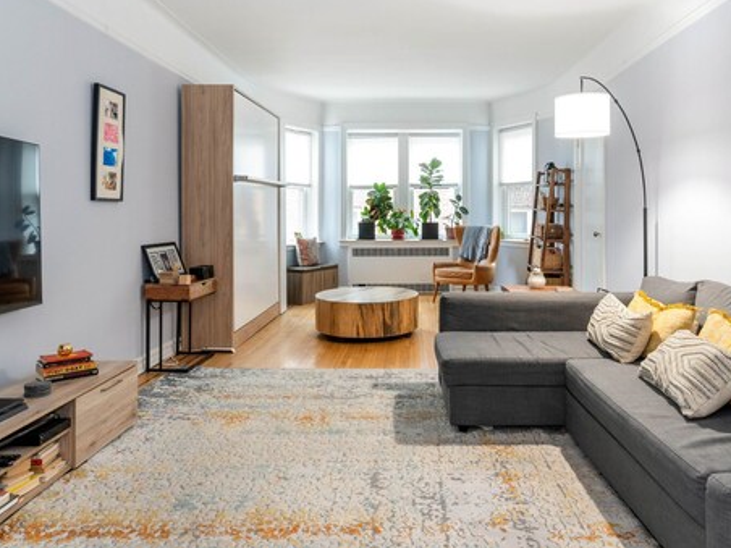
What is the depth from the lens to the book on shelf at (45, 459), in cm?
226.9
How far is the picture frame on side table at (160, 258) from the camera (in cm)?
418.0
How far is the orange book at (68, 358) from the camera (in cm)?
258.8
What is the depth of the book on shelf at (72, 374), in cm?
257.8
